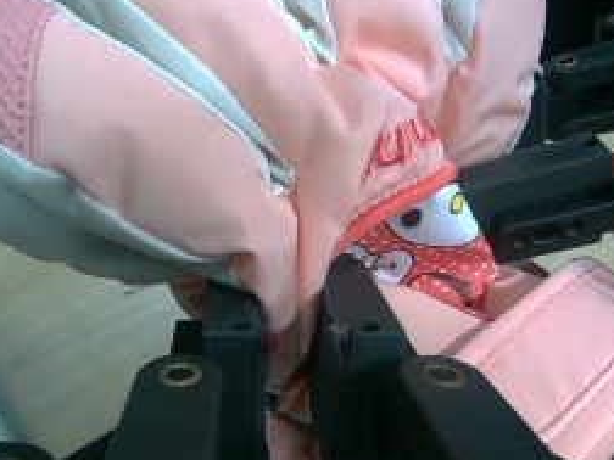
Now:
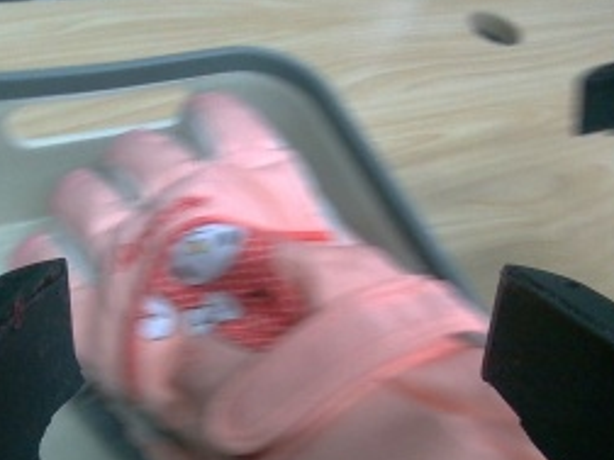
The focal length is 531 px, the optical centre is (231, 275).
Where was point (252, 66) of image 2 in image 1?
out of view
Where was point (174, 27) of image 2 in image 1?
out of view
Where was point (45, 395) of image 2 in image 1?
on the gripper
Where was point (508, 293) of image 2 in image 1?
on the gripper
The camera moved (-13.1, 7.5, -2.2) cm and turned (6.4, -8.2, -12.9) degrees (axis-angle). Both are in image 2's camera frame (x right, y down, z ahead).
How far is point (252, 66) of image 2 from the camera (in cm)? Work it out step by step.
In image 1: out of view, so can't triangulate
Depth by eye ≈ 24.8 cm
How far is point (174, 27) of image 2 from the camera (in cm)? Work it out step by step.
In image 1: out of view, so can't triangulate
Depth by eye ≈ 38.9 cm
